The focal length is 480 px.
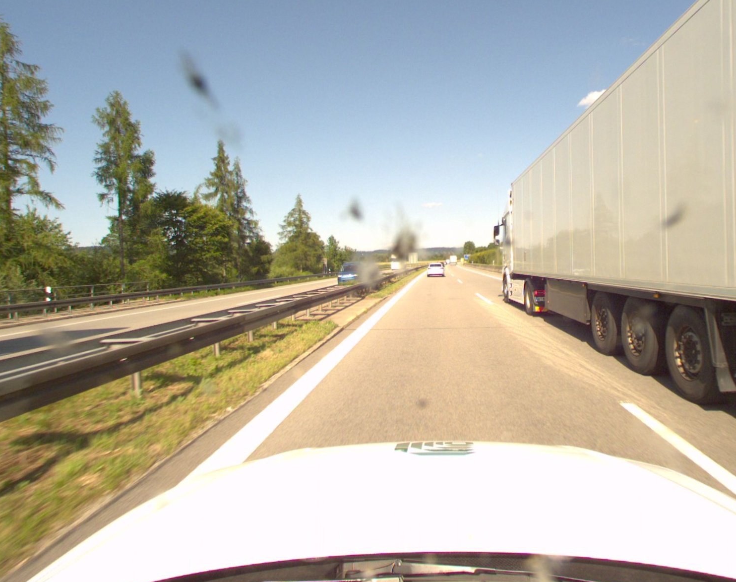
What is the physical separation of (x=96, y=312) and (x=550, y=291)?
20360 mm

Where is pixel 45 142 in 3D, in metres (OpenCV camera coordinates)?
(-15.93, -7.46, 26.07)

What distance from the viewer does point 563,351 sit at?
7633 mm

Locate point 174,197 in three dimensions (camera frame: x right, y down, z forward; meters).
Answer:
(-14.06, -7.03, 37.66)

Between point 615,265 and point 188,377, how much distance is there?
232 inches

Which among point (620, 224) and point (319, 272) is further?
point (319, 272)

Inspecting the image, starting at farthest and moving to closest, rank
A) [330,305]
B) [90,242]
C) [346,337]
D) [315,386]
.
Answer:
[90,242] > [330,305] > [346,337] > [315,386]

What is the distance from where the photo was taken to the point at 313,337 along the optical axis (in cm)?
926

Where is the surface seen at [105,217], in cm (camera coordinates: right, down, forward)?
(-1727, -500, 3463)

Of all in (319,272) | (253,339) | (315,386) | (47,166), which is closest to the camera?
(315,386)

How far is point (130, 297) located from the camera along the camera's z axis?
26540mm

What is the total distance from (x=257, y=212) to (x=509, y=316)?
1671 inches

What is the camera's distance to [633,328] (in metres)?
6.12

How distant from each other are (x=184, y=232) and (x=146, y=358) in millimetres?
32122

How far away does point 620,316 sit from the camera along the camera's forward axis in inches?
257

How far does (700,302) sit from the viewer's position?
4391 mm

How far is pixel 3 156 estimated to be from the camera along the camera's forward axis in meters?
25.6

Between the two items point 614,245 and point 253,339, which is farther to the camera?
point 253,339

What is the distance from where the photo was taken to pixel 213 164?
46.2 m

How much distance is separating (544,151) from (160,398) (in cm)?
894

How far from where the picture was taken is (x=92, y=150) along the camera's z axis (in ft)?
106

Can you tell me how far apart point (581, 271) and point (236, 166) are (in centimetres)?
4687
